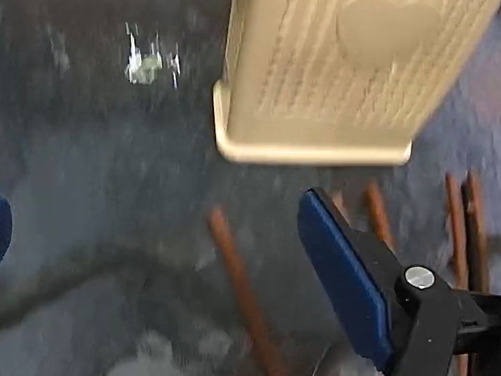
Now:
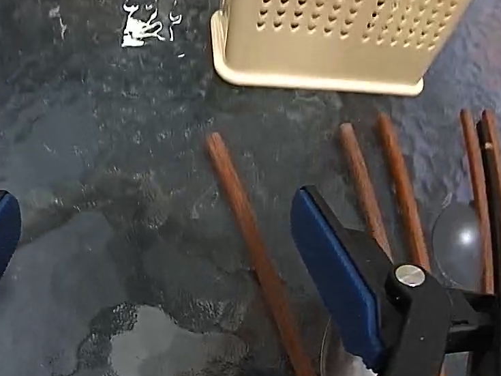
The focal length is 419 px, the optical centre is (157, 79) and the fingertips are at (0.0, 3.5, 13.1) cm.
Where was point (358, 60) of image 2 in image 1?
[350, 131]
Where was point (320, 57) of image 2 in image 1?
[314, 131]
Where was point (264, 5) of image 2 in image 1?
[264, 88]
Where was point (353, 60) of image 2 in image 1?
[345, 131]
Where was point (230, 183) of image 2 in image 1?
[229, 255]
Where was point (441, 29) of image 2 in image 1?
[429, 100]
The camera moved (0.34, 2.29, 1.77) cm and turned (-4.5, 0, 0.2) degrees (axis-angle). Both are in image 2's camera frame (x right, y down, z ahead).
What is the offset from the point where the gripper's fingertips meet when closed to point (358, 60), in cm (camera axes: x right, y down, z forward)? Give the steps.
In image 1: (350, 131)
Lens distortion: too large to triangulate
Estimated depth ≈ 20.6 cm
Right of the camera ≈ 10.8 cm
Down from the camera ≈ -1.0 cm
Offset = (right, down, depth) − fingertips = (10.8, -1.0, 20.6) − (0.0, 3.5, 13.1) = (10.8, -4.5, 7.5) cm
Between the fingers? no
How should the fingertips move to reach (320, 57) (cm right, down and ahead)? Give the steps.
In image 1: (314, 131)
Lens distortion: too large to triangulate
Estimated depth ≈ 20.7 cm
Right of the camera ≈ 8.5 cm
Down from the camera ≈ -1.1 cm
Offset = (right, down, depth) − fingertips = (8.5, -1.1, 20.7) − (0.0, 3.5, 13.1) = (8.5, -4.6, 7.6) cm
Between the fingers? no
